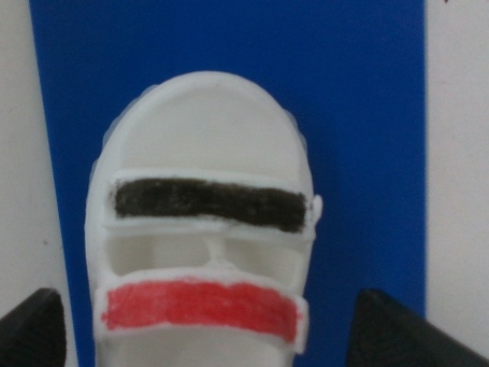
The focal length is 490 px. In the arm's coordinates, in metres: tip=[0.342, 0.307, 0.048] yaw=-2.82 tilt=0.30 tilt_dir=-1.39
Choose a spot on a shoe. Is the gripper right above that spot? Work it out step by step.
Shoe: at (211, 327)
Spot straight below the gripper: (211, 322)
Error right in the image ≈ -0.002 m
Error up in the image ≈ 0.005 m
Image right, in the arm's axes = (cos(yaw), sin(yaw)) = (cos(-2.82), sin(-2.82)) = (-0.949, -0.316)
Image up, in the arm's axes = (-sin(yaw), cos(yaw)) = (0.316, -0.949)
Move = error right · image right + error up · image up = -0.002 · (-0.949, -0.316) + 0.005 · (0.316, -0.949) = (0.003, -0.004) m
Goal = tip + move = (0.342, 0.307) + (0.003, -0.004) = (0.345, 0.303) m
Distance to move = √(0.003² + (-0.004)²) = 0.005 m
Lined up (within 0.02 m)? 0.005 < 0.02, so yes
